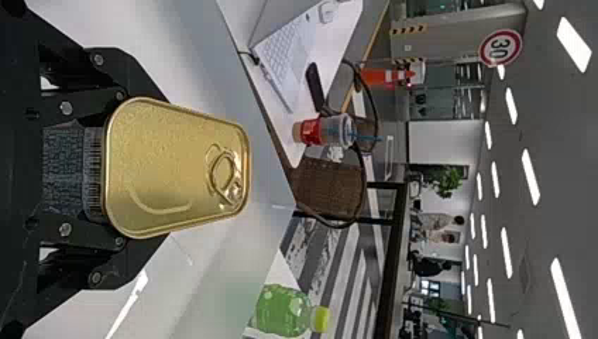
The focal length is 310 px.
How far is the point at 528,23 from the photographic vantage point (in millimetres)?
6010

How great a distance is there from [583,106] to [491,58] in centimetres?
120.8

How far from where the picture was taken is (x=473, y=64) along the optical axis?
382.05 inches

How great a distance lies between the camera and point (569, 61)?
416.6 cm

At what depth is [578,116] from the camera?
12.438ft

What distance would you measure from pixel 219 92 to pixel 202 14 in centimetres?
8.4

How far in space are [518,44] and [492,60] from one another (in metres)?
0.301

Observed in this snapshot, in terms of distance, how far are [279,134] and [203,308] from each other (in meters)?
0.547

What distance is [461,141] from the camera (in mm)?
8846

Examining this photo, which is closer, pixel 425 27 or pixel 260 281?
pixel 260 281

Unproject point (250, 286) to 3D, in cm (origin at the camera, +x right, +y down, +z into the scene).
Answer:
(-6.1, 14.6, 37.9)

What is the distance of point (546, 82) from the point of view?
4871 millimetres

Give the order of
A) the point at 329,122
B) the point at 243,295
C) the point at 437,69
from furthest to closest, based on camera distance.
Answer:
the point at 437,69 > the point at 329,122 > the point at 243,295

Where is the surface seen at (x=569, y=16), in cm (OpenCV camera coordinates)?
(377.4, -213.0, 424.5)

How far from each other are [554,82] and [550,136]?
0.811 metres

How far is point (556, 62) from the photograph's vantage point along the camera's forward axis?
457.1 cm

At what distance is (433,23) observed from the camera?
270.57 inches

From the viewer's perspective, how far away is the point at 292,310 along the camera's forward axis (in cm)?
38.7

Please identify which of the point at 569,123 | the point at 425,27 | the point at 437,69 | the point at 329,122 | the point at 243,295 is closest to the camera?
the point at 243,295

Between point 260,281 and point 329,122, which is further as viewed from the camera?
point 329,122

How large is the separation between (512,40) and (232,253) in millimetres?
4639

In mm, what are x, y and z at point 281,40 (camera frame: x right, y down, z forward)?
(-48, -341, 809)

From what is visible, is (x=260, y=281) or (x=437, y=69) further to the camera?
(x=437, y=69)
